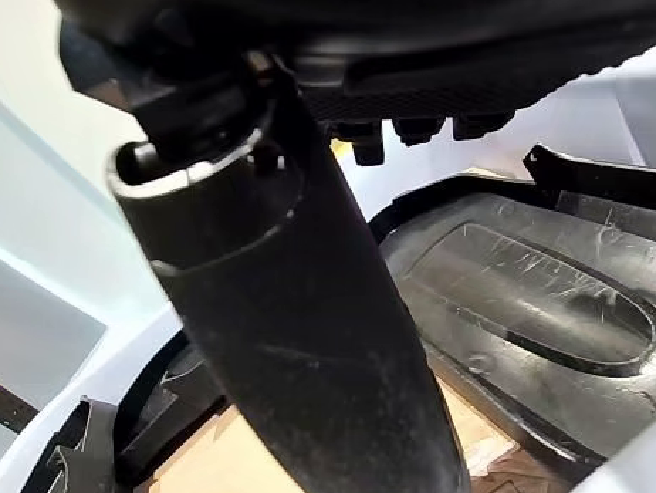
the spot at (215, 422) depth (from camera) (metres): 0.338
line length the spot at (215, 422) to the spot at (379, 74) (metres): 0.332
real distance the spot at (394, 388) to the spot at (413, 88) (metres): 0.045
